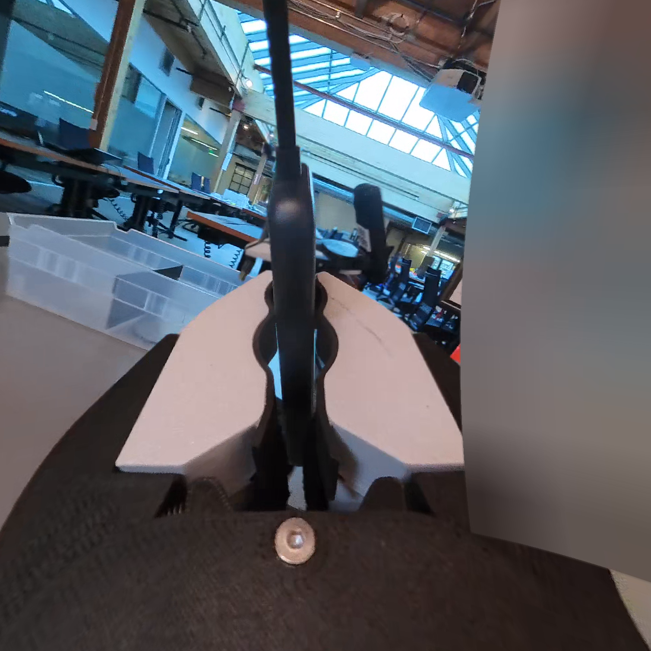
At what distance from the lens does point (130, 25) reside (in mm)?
3497

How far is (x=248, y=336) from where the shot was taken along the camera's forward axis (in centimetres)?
9.2

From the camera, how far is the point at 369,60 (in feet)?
12.399

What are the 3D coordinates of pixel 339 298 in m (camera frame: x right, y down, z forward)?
(0.004, -0.009, 0.109)

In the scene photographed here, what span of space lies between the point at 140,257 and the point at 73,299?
19.8 cm

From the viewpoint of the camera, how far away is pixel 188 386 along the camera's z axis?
3.05 inches

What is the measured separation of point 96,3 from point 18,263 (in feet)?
21.660

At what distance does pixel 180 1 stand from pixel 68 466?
6.630 metres

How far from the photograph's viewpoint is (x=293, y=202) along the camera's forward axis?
7.9 cm

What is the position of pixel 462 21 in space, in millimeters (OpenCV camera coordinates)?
(1281, -2911, 3222)

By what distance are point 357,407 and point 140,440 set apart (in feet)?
0.144

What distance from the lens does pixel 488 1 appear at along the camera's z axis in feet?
10.124

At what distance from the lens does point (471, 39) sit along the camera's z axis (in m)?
3.494

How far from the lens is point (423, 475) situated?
66 mm

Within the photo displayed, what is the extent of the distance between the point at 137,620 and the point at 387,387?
57 mm

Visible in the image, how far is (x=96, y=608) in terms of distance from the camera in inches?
1.72

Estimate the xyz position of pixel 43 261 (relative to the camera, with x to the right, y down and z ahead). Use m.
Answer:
(-0.338, -0.078, 0.383)
